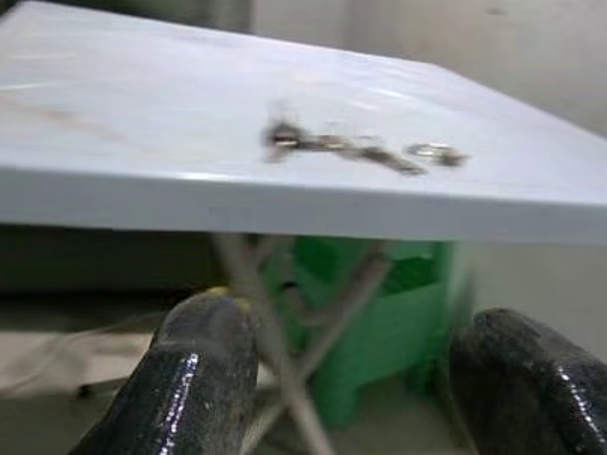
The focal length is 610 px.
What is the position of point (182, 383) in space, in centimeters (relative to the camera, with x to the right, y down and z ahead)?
(-1.4, 1.8, 6.9)

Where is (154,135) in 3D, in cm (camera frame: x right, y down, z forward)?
(-12.1, -7.4, 50.9)

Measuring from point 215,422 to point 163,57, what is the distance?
0.784m

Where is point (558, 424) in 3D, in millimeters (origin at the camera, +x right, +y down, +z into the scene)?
(29, 22, 68)

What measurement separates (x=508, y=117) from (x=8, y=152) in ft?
2.017

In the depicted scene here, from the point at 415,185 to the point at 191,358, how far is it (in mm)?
440

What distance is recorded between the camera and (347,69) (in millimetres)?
916

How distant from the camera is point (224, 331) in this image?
8.5cm

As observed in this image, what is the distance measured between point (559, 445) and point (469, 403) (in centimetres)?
3.0

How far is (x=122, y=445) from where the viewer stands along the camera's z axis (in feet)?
0.201

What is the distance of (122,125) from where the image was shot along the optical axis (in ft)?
1.709

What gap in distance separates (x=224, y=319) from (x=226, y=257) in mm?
583

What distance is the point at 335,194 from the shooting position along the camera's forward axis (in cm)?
46.6

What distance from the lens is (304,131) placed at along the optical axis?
58.2 centimetres

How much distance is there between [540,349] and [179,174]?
1.257ft

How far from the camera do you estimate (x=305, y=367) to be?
0.812 m

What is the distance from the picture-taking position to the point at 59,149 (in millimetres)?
450

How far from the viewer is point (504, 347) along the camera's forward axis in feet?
0.282
